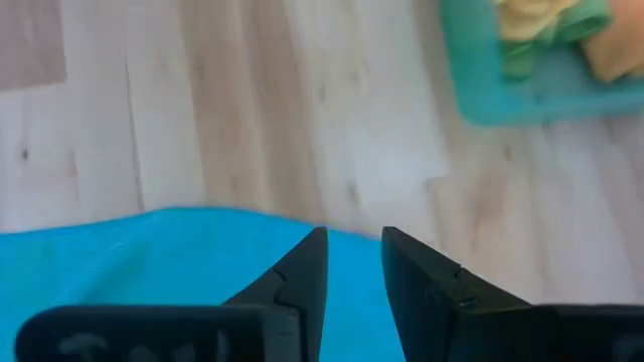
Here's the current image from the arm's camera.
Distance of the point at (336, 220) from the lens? 0.230 meters
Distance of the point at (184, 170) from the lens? 0.230 meters
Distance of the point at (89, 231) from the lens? 0.221 meters
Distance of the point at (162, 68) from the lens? 0.239 meters
